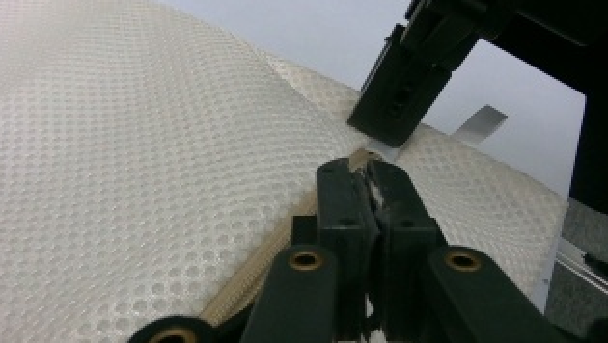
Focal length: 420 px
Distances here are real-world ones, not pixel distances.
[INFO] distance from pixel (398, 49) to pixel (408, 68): 10 millimetres.
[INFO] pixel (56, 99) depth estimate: 207 millimetres.
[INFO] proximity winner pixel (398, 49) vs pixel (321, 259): Pixel (321, 259).
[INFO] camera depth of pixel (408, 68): 186 millimetres.
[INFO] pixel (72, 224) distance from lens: 169 millimetres.
